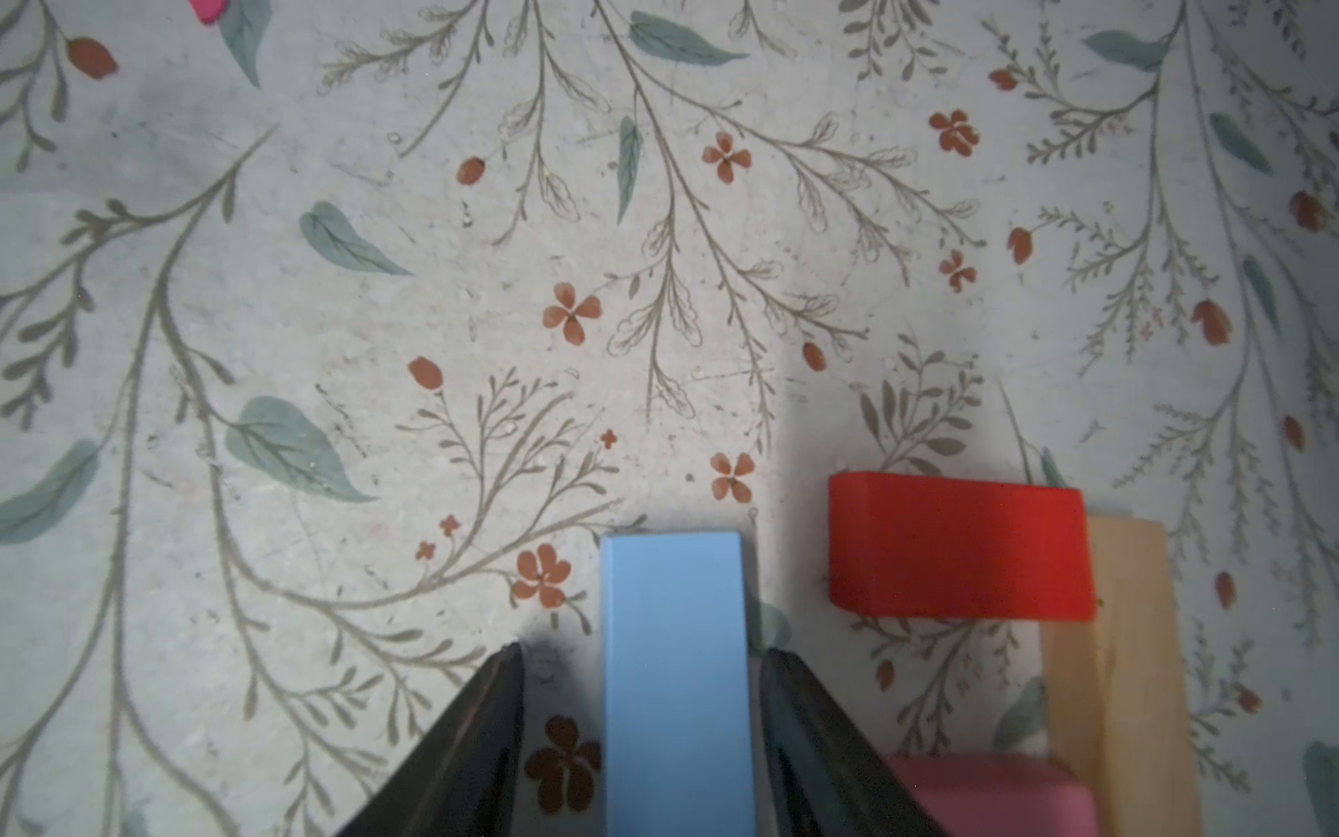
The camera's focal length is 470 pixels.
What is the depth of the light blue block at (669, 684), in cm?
9.1
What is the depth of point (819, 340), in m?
0.13
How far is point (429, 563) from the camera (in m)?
0.10
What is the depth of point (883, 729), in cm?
11.1
